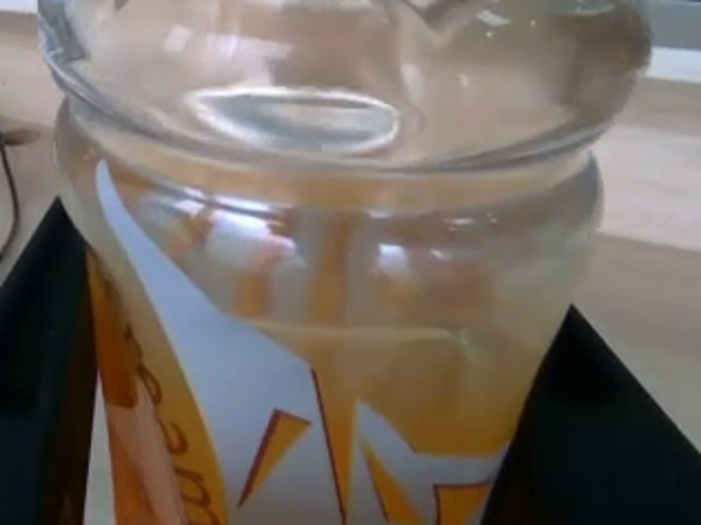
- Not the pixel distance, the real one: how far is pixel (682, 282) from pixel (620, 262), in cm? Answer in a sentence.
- The segment joining pixel (682, 282) and pixel (620, 262) has a length of 4.1 centimeters.
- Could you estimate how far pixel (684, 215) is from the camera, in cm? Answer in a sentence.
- The distance from the camera to pixel (684, 215) is 58.1 centimeters.
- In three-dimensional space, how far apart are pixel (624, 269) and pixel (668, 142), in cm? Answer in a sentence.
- The straight-line distance between pixel (624, 269) and pixel (668, 142) is 9.5 centimeters.
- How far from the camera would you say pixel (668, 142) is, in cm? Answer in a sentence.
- Pixel (668, 142) sits 55.5 centimeters from the camera.
